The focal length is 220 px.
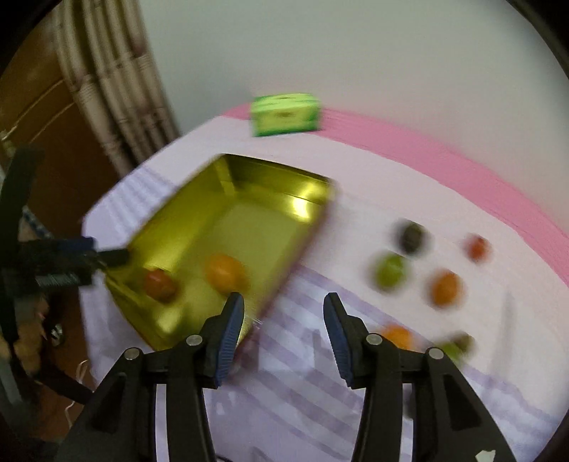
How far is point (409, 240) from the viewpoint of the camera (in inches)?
8.18

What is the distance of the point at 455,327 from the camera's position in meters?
0.16

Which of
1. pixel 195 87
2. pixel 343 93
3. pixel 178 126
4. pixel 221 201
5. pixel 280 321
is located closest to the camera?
pixel 280 321

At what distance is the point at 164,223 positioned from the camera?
0.821ft

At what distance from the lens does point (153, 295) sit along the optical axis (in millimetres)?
203

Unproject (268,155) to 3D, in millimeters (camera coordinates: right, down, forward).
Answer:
(-26, -149, 360)

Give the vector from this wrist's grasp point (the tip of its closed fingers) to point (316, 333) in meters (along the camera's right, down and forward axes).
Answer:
(0.028, 0.046, 0.054)

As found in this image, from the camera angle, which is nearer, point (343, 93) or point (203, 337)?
point (203, 337)

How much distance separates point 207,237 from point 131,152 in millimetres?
1049

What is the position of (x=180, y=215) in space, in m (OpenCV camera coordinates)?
(-0.138, -0.035, 0.271)

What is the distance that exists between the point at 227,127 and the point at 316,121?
0.718 ft

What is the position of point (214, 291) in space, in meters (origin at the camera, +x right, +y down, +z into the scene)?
(-0.072, 0.053, 0.218)

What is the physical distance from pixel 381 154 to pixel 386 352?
1.171 feet

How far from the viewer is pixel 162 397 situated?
0.15 metres

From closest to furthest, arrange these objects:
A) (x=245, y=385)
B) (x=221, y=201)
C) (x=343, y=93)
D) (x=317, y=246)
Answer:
(x=245, y=385) → (x=317, y=246) → (x=221, y=201) → (x=343, y=93)

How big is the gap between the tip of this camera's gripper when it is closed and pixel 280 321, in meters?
0.07

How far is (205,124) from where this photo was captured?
496 millimetres

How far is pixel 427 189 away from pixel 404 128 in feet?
0.68

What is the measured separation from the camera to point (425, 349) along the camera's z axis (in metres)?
0.16

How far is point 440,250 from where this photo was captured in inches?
8.49

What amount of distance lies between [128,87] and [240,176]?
3.324 ft

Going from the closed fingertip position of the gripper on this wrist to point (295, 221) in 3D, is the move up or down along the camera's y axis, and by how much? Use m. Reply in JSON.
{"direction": "up", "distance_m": 0.060}

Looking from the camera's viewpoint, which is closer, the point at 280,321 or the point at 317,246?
the point at 280,321

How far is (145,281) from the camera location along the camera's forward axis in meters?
0.21

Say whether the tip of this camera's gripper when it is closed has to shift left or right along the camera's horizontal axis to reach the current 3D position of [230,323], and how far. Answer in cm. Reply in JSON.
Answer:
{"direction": "left", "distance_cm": 2.4}

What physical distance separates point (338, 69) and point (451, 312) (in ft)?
1.67

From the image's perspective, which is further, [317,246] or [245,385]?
[317,246]
